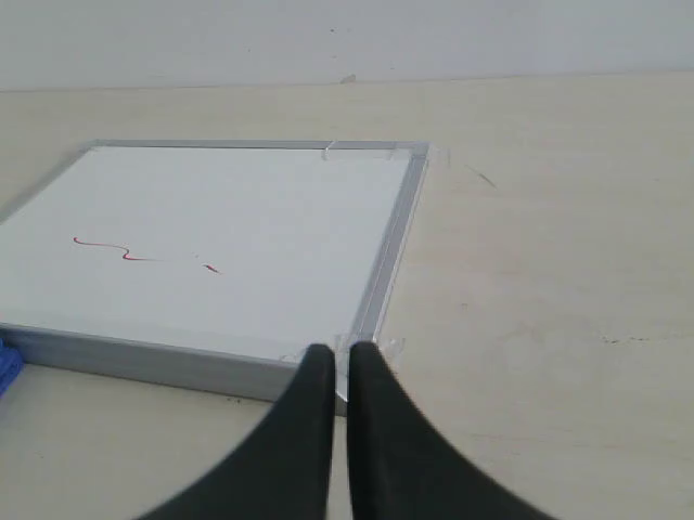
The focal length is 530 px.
Of point x=87, y=258 and point x=644, y=283, the one in front from the camera's view is point x=644, y=283.
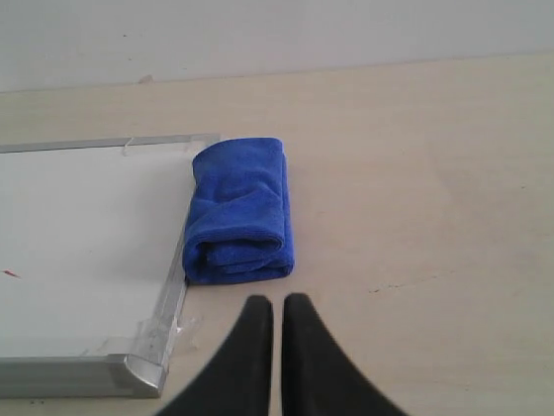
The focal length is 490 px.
Of point x=508, y=103 and point x=263, y=91, the one in front from the camera's view is point x=508, y=103.
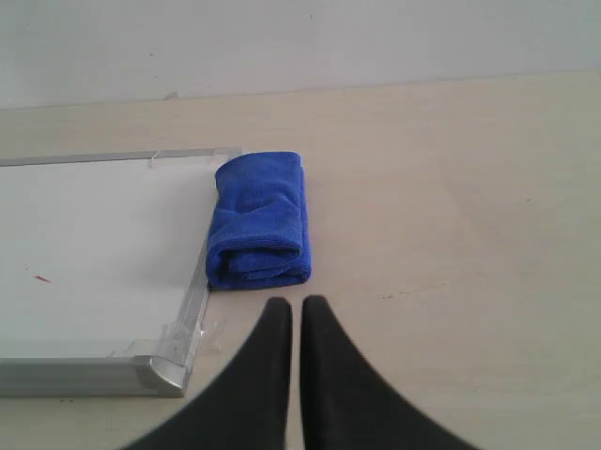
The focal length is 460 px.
Of point x=543, y=36 and point x=574, y=194, the one in front from the camera's view is point x=574, y=194.
